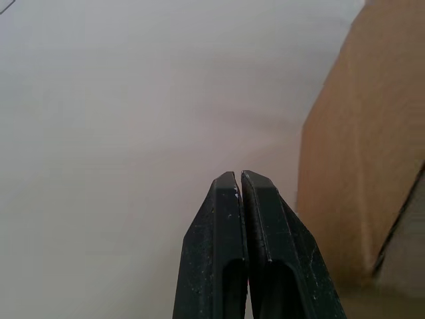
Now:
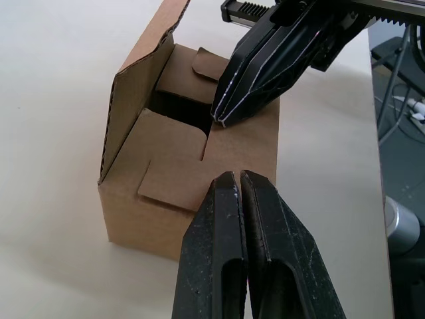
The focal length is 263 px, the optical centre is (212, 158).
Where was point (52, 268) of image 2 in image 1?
out of view
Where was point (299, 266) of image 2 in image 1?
on the gripper
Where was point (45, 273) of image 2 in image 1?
out of view
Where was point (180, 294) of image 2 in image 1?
on the gripper
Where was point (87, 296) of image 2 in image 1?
out of view
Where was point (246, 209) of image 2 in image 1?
on the gripper
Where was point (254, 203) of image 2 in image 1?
on the gripper
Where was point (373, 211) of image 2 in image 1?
out of view
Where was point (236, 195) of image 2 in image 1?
on the gripper
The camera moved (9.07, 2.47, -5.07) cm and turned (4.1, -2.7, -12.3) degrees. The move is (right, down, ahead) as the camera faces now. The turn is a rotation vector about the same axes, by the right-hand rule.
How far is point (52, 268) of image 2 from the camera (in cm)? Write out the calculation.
Same point in image 1: out of view, so can't triangulate
Depth ≈ 13.2 cm
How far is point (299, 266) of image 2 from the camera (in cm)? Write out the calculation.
Same point in image 1: it moves with the camera, so can't triangulate
Depth ≈ 5.7 cm
